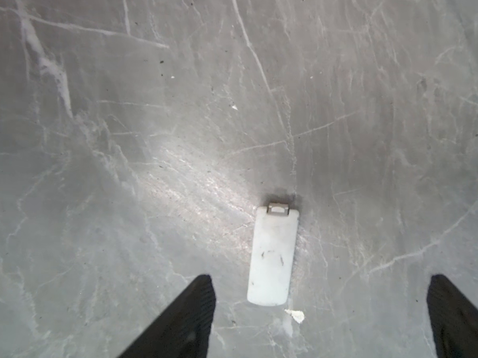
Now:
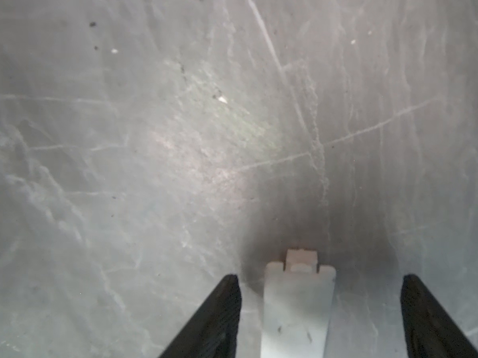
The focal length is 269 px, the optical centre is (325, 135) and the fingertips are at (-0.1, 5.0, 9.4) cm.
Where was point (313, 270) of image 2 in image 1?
[285, 212]
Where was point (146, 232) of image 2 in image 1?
[179, 190]
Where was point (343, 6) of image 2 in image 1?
[305, 58]
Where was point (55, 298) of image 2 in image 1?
[110, 236]
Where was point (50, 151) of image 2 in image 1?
[124, 135]
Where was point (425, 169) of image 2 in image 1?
[355, 153]
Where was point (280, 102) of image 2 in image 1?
[268, 110]
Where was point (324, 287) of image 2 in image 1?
[291, 224]
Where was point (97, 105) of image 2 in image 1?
[157, 108]
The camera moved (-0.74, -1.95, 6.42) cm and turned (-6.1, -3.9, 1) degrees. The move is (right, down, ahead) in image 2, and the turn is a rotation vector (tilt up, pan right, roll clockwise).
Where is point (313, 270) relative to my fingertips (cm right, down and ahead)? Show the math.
In image 1: (285, 212)
Lens distortion: small
Without the rotation = (285, 212) rotated by (6.1, 3.9, -1) degrees = (305, 182)
Disparity in y = 182 - 270 = -88 px
Pixels from centre = 182 - 135 = 47 px
Depth = (focal length * move down - pixels from centre * move ahead) / disparity = (269 * (-1.95) - 47 * 6.42) / (-88) = (-524.55 - 301.74) / (-88) = -826.29 / (-88) = 9.4 cm
Right of the camera ≈ -0.4 cm
Down from the camera ≈ 4.4 cm
From the fingertips = (right, down, depth) - fingertips = (-0.4, 4.4, 9.4) - (-0.1, 5.0, 9.4) = (-0.3, -0.6, 0.0) cm
Between the fingers? yes
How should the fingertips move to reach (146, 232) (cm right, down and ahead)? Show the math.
In image 1: (179, 190)
Lens distortion: small
Without the rotation = (179, 190) rotated by (6.1, 3.9, -1) degrees = (205, 162)
Disparity in y = 162 - 232 = -70 px
Pixels from centre = 162 - 135 = 27 px
Depth = (focal length * move down - pixels from centre * move ahead) / disparity = (269 * (-1.95) - 27 * 6.42) / (-70) = (-524.55 - 173.34) / (-70) = -697.89 / (-70) = 10.0 cm
Right of the camera ≈ -6.6 cm
Down from the camera ≈ 3.4 cm
From the fingertips = (right, down, depth) - fingertips = (-6.6, 3.4, 10.0) - (-0.1, 5.0, 9.4) = (-6.5, -1.6, 0.6) cm
Between the fingers? no
